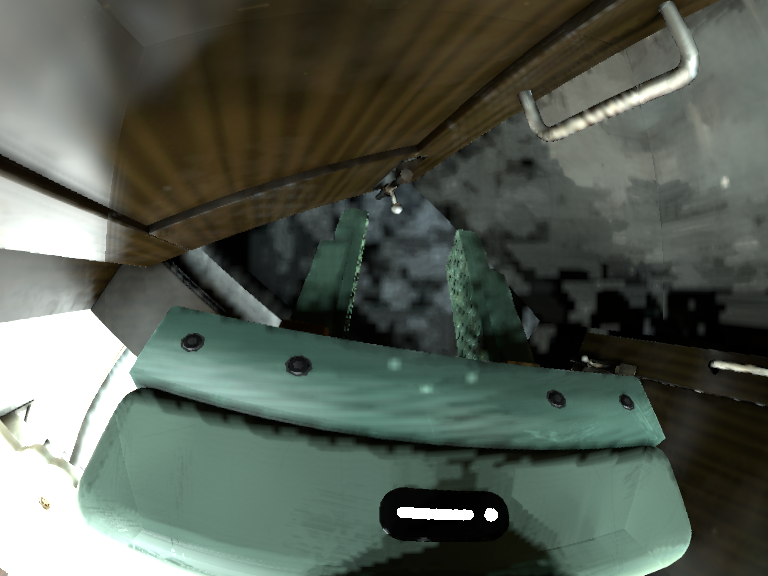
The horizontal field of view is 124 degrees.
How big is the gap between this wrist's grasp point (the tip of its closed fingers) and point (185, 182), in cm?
15.0

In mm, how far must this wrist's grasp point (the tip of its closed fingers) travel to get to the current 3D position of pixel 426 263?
1349

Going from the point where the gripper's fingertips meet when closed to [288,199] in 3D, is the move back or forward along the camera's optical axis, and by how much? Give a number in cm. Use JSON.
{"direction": "forward", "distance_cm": 17.4}

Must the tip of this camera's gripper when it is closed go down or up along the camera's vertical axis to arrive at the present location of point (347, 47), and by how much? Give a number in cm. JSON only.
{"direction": "up", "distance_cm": 7.4}

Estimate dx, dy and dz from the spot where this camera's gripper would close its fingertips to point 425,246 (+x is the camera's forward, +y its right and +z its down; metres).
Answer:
(1.334, 0.164, -0.154)

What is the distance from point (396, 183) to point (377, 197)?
71mm

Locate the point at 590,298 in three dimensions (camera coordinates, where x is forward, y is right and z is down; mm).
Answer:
(1190, 781, 40)

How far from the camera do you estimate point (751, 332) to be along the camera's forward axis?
62.3 cm

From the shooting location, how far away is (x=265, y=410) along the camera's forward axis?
5.2cm

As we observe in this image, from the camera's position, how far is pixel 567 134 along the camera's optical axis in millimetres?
185

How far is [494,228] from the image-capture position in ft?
4.28

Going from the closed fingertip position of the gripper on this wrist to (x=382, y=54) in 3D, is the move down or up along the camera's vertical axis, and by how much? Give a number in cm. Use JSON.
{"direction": "up", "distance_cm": 8.0}

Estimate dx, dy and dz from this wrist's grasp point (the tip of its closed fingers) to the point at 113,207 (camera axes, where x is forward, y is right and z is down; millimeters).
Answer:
(22, -179, -29)

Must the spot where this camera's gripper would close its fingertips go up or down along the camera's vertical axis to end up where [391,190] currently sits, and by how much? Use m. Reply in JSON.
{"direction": "up", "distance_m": 0.092}

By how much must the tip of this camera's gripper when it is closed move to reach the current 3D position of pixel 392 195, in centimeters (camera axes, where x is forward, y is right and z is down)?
(25.3, -0.1, -8.7)

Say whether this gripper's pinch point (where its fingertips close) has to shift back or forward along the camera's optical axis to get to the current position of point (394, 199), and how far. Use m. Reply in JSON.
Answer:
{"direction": "forward", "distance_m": 0.253}

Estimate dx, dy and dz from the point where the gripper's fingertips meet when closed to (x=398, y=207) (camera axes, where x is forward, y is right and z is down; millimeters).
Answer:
(250, 6, -72)

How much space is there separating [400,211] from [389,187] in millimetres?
31

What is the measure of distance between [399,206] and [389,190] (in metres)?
0.02

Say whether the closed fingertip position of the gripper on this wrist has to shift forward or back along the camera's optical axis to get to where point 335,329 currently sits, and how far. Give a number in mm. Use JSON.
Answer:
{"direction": "back", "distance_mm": 64}
